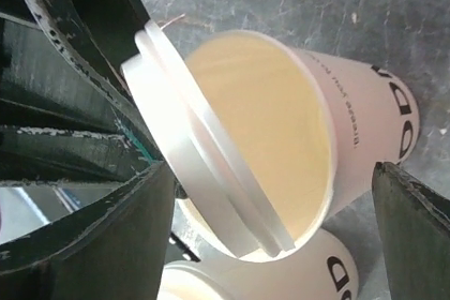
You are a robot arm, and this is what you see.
- closest between the white lid at pixel <201, 154> and the cup at pixel <274, 118>: The white lid
- object length the white lid at pixel <201, 154>: 6.6 centimetres
- the white lid at pixel <201, 154> physical width: 1.8 centimetres
